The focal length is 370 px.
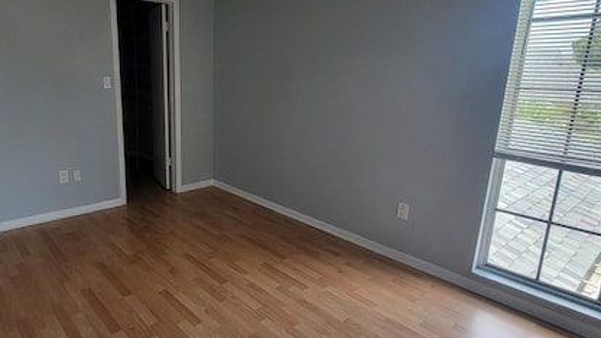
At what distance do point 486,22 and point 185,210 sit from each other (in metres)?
2.94

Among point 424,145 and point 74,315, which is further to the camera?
point 424,145

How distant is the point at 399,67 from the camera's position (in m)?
2.78

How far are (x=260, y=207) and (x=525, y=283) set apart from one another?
89.9 inches

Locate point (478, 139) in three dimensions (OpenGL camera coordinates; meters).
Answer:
(1.10, 0.20, -2.54)

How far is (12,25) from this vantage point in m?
2.60

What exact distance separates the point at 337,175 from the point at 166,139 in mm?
2045

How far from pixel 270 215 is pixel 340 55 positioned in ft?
5.47

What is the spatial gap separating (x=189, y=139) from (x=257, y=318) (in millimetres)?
2547

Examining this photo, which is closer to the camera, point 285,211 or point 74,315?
point 74,315

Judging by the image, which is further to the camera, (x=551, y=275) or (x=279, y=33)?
(x=279, y=33)

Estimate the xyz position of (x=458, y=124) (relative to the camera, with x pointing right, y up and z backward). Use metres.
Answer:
(1.01, 0.30, -2.60)

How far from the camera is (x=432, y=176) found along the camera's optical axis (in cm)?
277

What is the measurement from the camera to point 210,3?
13.0 ft

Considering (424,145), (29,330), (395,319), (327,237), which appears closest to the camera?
(29,330)

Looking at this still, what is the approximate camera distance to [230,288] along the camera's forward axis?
245 cm

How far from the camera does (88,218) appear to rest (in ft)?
10.7

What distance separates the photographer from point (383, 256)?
10.1 feet

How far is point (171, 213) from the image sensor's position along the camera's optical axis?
357 cm

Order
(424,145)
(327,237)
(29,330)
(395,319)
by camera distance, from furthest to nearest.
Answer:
(327,237) → (424,145) → (395,319) → (29,330)

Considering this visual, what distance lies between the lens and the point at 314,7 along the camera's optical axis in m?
3.16

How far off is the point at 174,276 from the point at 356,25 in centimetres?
233

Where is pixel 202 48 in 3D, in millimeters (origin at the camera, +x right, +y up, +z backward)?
(-1133, 1382, -4033)
